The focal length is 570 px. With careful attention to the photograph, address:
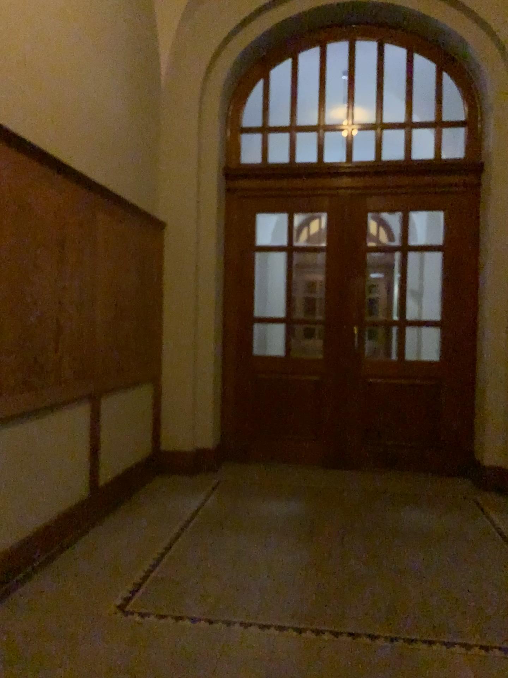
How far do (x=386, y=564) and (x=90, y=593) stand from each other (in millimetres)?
1613

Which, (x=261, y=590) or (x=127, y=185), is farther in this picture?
(x=127, y=185)

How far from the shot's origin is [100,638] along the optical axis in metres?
2.41

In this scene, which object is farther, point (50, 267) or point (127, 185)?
point (127, 185)

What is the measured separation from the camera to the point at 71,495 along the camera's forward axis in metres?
3.50

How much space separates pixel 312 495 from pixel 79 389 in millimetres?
2019

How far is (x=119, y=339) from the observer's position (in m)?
4.18

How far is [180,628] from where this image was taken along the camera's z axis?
2506mm

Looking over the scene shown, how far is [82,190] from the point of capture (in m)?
3.53

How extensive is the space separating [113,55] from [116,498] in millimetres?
3162

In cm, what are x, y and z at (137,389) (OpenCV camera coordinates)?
(-95, 47, 467)

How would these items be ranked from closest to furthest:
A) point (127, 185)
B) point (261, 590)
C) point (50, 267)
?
point (261, 590), point (50, 267), point (127, 185)

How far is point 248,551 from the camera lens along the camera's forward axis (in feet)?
11.0

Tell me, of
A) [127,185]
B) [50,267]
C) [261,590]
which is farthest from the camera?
[127,185]

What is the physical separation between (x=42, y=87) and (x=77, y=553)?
2.59 meters

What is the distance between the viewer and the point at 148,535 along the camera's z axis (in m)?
3.56

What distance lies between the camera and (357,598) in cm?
281

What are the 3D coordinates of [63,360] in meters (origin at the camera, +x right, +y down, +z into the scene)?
(-1.10, 0.17, 3.31)

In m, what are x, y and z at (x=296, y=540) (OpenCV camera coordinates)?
(0.27, 1.29, 3.53)

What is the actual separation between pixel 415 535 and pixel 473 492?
3.99 ft

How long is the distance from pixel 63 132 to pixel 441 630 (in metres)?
3.26

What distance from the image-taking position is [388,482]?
191 inches
